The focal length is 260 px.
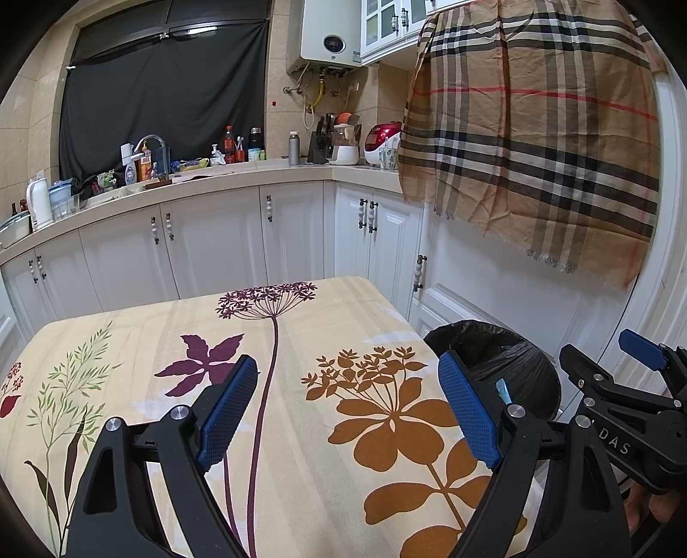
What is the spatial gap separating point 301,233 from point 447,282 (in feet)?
2.426

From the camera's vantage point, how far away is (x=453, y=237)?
634mm

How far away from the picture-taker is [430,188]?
603 mm

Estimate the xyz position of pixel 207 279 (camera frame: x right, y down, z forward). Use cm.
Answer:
(-62.8, -3.9, 106.4)

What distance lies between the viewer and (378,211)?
0.901 meters

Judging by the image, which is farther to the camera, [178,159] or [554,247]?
[178,159]

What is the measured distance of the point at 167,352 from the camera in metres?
0.285

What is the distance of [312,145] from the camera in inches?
54.82

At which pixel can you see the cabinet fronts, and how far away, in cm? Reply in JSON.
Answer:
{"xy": [214, 244], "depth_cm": 101.5}

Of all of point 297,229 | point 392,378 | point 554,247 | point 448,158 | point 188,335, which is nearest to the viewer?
point 392,378

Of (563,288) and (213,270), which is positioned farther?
(213,270)

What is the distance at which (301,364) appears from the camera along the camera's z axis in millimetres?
290

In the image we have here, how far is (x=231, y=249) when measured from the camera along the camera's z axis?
106.4 centimetres

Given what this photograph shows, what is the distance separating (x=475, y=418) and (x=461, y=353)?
18.30 inches

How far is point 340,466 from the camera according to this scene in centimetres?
18.1

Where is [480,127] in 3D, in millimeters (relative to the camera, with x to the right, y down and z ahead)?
(271, -327, 412)

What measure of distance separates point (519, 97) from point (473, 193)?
23.4 centimetres

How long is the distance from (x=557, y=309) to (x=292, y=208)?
105.4cm
